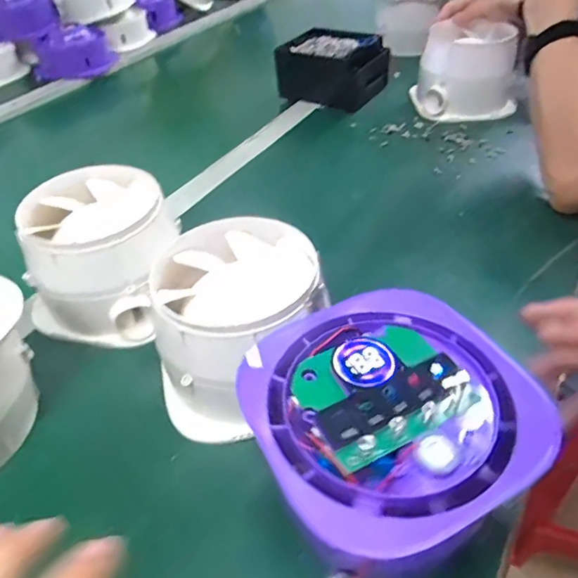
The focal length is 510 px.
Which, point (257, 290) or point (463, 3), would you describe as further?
point (463, 3)

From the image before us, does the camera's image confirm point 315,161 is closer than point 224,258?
No

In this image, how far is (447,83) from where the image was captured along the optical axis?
671 millimetres

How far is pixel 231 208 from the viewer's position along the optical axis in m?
0.57

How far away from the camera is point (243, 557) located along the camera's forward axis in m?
0.35

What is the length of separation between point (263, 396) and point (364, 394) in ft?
0.17

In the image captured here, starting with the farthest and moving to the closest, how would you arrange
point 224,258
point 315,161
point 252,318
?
point 315,161
point 224,258
point 252,318

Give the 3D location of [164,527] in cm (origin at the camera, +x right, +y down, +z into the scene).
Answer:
(-8.7, 16.6, 35.2)

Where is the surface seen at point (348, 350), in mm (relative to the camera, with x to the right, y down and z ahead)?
(33, 34, 279)

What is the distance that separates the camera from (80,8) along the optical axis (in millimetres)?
927

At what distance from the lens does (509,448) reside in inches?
9.37

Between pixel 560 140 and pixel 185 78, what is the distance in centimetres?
106.9

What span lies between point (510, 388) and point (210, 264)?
0.700 feet

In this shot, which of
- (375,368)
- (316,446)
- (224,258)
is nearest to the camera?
(316,446)

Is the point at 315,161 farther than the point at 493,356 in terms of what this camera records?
Yes

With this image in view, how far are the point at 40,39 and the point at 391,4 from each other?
0.60 metres

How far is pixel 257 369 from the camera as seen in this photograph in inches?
10.94

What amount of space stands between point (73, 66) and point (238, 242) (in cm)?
71.3

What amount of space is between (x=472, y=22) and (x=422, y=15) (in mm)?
116

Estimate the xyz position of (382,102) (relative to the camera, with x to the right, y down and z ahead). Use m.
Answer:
(0.135, -0.270, 0.732)

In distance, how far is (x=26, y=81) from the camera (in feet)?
3.05

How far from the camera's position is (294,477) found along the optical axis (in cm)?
23.0

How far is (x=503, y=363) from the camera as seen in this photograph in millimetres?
271
